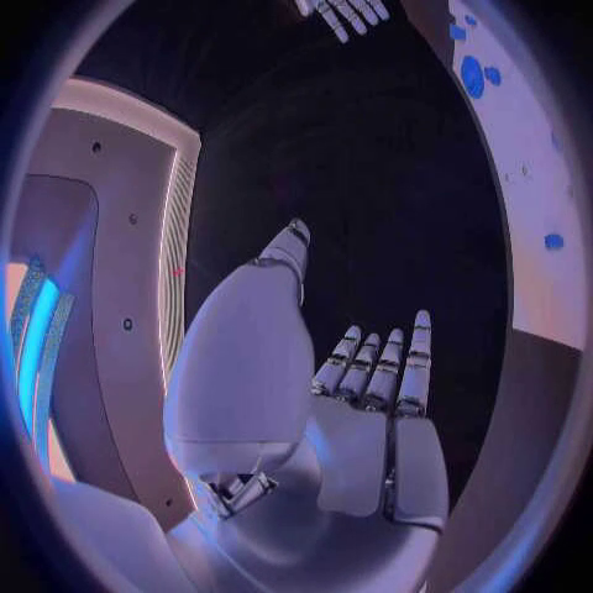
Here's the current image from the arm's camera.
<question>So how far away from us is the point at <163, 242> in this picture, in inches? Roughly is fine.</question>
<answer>42 in</answer>
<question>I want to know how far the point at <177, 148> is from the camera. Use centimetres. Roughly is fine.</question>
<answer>104 cm</answer>
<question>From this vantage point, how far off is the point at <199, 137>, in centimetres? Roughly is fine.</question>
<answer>116 cm</answer>
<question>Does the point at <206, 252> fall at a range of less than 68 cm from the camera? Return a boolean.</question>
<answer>False</answer>
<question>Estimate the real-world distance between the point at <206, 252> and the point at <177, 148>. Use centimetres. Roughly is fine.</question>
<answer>93 cm</answer>
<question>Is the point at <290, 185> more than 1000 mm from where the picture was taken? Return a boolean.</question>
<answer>False</answer>
